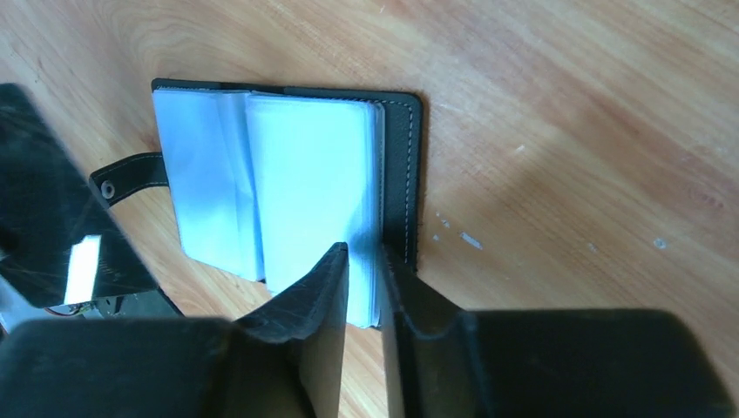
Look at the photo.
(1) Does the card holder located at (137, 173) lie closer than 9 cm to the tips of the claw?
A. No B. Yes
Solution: A
